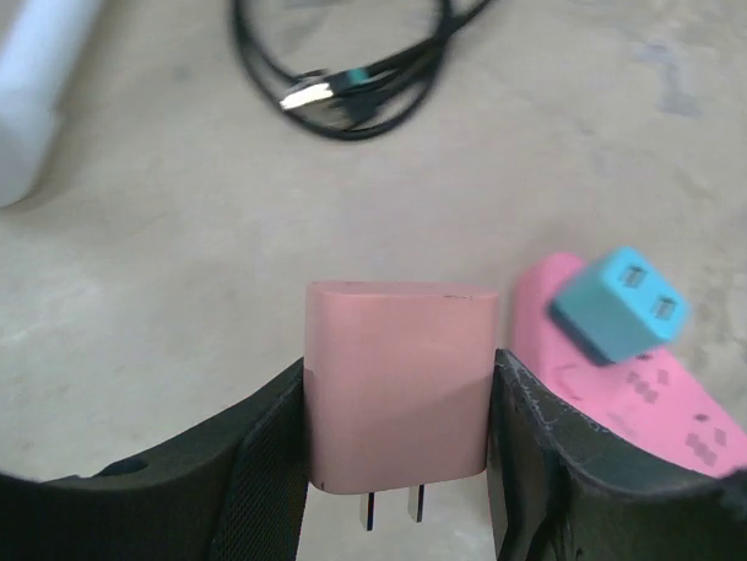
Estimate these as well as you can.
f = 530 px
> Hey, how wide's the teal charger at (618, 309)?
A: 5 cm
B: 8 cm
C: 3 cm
A
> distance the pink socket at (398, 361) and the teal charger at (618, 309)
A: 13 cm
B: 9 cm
A
